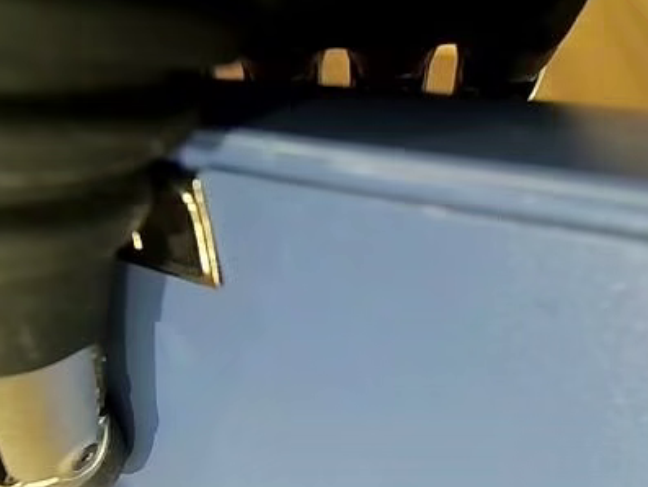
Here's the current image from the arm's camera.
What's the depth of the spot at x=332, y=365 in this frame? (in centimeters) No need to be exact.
I'd estimate 8 centimeters.
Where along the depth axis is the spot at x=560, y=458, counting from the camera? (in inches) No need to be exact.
About 3 inches.
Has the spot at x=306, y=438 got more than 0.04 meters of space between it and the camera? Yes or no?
Yes
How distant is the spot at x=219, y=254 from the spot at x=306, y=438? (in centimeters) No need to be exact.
I'd say 3 centimeters.
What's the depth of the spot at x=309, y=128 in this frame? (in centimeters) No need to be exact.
Depth: 7 centimeters.
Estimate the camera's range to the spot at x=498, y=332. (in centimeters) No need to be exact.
Estimated at 7 centimeters.
